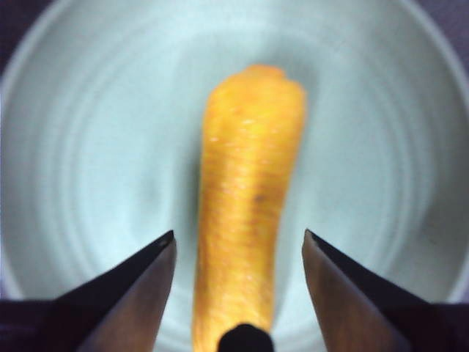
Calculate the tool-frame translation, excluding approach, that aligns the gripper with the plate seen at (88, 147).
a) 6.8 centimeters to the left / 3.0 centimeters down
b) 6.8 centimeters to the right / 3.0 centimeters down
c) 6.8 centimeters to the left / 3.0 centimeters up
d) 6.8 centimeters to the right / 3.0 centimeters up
c

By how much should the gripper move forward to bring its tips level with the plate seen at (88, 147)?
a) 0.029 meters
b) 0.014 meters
a

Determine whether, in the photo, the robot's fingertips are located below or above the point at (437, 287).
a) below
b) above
b

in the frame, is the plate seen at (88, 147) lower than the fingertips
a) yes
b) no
b

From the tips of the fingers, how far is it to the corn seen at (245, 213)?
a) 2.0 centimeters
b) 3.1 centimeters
a

